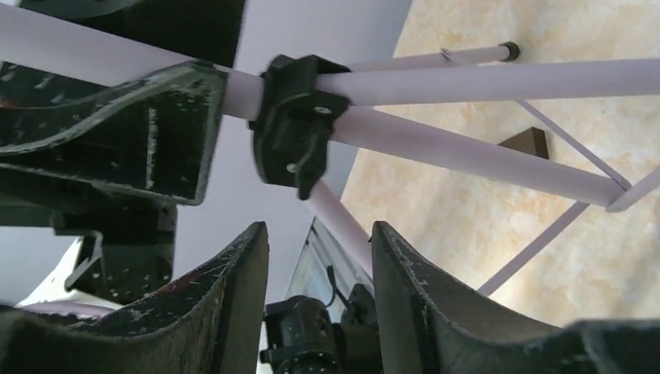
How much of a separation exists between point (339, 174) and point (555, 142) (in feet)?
1.446

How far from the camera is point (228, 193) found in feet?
2.414

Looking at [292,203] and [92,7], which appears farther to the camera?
[292,203]

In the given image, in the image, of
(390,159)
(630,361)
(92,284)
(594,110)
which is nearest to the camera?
(630,361)

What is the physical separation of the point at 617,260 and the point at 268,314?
13.07 inches

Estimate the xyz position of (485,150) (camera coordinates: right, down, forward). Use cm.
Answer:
(8.4, -2.0, 23.7)

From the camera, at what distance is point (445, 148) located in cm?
22.7

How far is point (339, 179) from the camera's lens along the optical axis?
0.782 metres

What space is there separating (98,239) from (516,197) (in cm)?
34.6

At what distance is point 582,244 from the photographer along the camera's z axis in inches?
13.37

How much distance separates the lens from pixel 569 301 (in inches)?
13.46

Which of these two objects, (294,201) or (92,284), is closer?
(92,284)

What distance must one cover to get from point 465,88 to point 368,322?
0.458 metres

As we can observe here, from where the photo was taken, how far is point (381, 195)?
61.8 centimetres

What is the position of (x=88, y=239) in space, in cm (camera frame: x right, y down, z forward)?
(-18.0, 3.9, 33.2)

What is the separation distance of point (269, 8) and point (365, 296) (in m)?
0.428

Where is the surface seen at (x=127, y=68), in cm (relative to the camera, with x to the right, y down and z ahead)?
(-7.7, -4.5, 16.8)

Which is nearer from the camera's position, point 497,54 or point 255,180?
point 497,54

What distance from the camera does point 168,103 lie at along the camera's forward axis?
16.2 cm

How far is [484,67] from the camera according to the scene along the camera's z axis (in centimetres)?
17.3

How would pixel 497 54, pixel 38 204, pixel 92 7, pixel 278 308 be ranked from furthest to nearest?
pixel 278 308
pixel 497 54
pixel 38 204
pixel 92 7

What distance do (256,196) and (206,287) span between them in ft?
2.206

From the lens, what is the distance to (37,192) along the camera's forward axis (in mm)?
270
